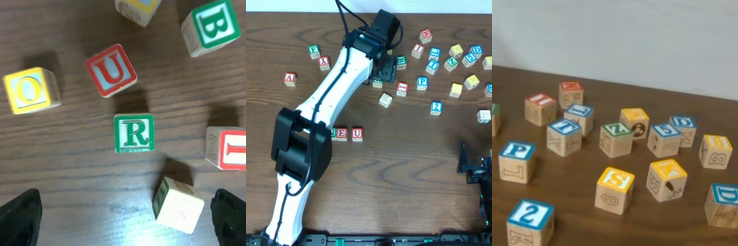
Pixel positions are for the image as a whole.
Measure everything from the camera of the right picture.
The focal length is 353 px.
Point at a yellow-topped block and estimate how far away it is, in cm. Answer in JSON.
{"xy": [615, 186], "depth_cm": 33.3}
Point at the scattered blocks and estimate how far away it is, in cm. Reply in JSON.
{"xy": [570, 121], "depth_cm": 42.1}
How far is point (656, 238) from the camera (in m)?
0.32
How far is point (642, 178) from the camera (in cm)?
39.9
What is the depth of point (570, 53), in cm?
59.9
